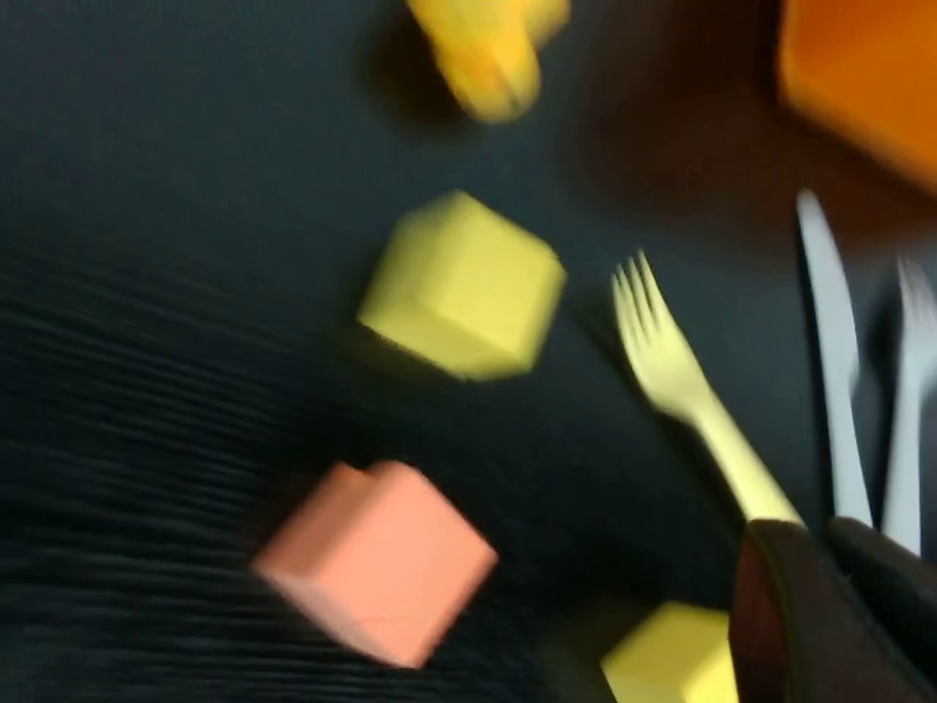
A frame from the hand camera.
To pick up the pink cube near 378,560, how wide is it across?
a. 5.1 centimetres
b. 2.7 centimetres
a. 5.1 centimetres
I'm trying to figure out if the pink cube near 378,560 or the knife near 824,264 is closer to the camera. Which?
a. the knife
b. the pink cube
b. the pink cube
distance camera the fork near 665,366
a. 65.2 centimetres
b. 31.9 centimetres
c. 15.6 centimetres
b. 31.9 centimetres
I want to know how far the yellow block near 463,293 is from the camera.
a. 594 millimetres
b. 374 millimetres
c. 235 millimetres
c. 235 millimetres
